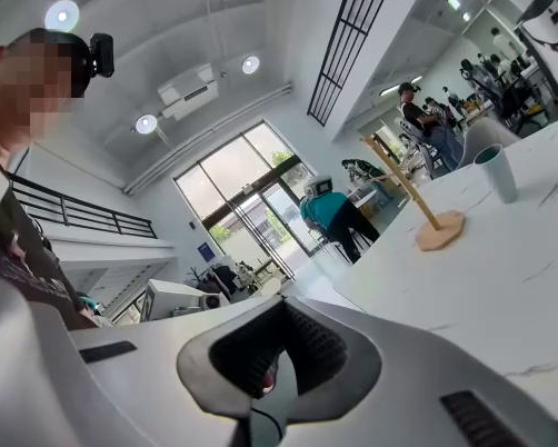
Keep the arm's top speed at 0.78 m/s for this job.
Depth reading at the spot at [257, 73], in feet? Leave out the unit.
13.0
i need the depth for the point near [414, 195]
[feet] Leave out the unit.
1.2
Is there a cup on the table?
Yes, there is a cup on the table.
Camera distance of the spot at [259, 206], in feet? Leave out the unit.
15.1
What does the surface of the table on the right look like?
White with grey marble-like veins
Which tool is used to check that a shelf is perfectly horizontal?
A spirit level
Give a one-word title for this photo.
Workspace
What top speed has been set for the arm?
The arm's top speed is set to 0.78 m/s.
